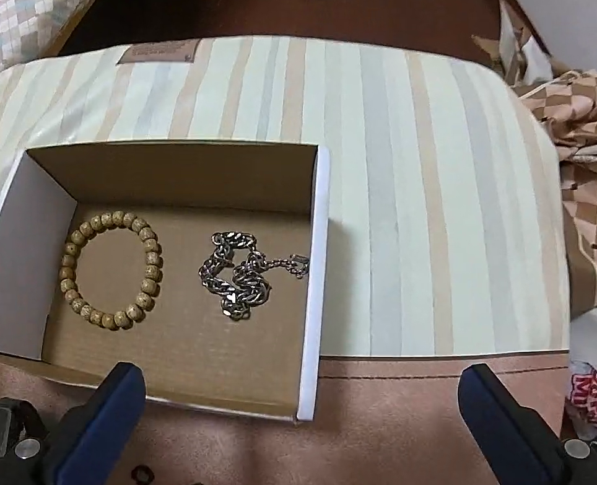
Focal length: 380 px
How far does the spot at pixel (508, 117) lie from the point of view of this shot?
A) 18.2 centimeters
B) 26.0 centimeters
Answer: B) 26.0 centimeters
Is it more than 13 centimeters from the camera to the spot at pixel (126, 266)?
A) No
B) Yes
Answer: B) Yes
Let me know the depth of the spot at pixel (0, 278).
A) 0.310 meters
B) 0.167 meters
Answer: B) 0.167 meters
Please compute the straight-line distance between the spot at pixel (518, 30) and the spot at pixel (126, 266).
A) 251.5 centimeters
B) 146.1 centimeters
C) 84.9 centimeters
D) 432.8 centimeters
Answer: C) 84.9 centimeters
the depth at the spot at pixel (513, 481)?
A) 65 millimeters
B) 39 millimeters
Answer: A) 65 millimeters
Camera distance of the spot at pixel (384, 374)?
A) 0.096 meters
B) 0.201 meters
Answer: B) 0.201 meters
